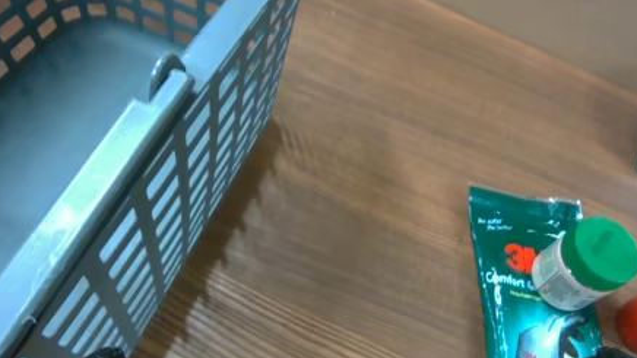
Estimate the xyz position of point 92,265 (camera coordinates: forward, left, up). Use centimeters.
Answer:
(20.5, 9.4, -3.6)

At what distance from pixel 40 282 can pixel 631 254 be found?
443 millimetres

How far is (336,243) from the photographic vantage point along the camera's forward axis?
18.45 inches

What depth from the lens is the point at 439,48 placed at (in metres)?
0.649

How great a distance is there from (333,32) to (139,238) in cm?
45.5

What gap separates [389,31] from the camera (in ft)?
2.145

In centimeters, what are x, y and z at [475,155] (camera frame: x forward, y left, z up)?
(55.6, -18.9, 2.8)

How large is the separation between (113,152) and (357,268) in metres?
0.317

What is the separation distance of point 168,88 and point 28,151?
0.329m

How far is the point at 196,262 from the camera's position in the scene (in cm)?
44.1

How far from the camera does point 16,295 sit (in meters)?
0.153

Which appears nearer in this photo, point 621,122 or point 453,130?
point 453,130

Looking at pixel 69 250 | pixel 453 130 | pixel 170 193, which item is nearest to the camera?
pixel 69 250

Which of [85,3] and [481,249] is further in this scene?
[85,3]

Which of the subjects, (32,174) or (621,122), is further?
(621,122)

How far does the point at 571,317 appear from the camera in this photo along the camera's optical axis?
1.452 ft

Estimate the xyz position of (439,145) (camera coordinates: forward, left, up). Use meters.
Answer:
(0.556, -0.144, 0.040)

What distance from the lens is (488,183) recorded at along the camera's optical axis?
537 mm

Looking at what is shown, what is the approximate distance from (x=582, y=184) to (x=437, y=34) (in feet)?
0.933

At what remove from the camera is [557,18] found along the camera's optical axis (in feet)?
2.097

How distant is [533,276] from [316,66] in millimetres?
352

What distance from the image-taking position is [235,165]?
41.9 centimetres

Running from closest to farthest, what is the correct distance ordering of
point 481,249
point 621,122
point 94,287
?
point 94,287
point 481,249
point 621,122
